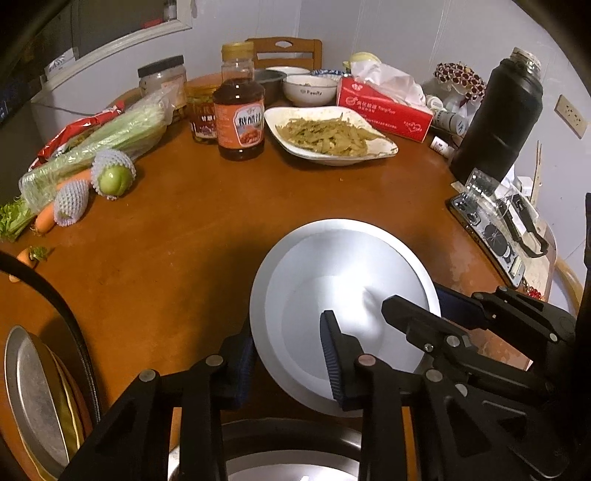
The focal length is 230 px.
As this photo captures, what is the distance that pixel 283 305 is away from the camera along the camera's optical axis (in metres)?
0.124

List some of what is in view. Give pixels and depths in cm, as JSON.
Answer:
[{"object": "sauce bottle", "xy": [240, 118], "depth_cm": 21.3}, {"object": "white bowl", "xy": [310, 88], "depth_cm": 32.5}, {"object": "brown round table", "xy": [207, 222], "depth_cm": 20.9}, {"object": "round silver metal plate", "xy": [344, 292], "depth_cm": 15.0}, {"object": "red tissue box", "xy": [384, 107], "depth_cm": 30.6}]

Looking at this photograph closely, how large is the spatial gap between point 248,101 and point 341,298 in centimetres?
21.9

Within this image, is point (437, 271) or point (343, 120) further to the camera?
point (343, 120)

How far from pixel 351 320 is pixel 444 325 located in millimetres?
65

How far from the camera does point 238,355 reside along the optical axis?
0.084 meters

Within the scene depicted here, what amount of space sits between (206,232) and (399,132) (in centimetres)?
37.7

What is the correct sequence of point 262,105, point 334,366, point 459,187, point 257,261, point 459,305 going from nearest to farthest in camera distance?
1. point 334,366
2. point 459,305
3. point 257,261
4. point 262,105
5. point 459,187

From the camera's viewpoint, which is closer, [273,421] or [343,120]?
[273,421]

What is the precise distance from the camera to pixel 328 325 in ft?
0.346

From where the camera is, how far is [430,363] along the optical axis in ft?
0.313

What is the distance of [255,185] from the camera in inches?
9.48

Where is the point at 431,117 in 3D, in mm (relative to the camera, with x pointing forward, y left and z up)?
(293, -249, 255)

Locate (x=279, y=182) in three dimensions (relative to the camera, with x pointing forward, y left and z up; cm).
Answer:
(24.6, 1.5, 8.6)

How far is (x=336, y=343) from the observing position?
9.1 cm

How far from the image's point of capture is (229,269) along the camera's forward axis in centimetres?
18.4

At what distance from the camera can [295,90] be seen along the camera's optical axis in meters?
0.336

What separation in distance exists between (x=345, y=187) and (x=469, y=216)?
0.599ft
